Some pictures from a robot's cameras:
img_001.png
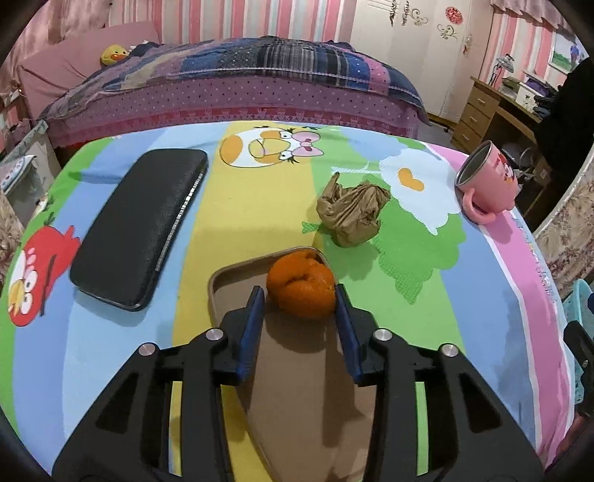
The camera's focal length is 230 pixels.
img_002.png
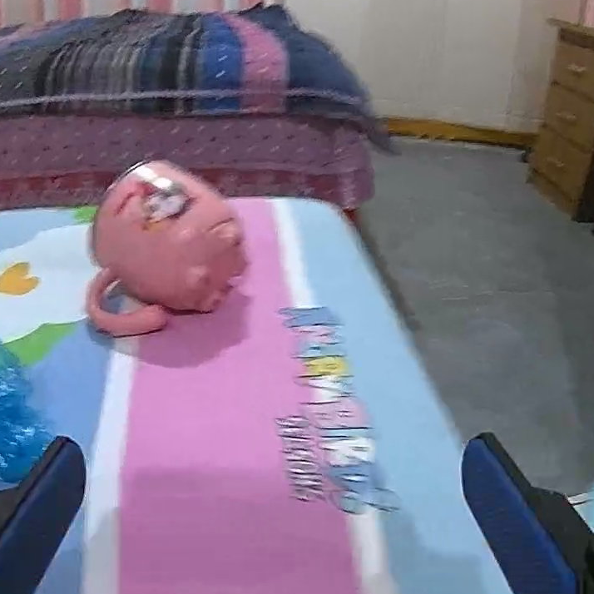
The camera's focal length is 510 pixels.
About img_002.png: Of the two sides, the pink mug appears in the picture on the left.
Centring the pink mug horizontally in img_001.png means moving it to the left.
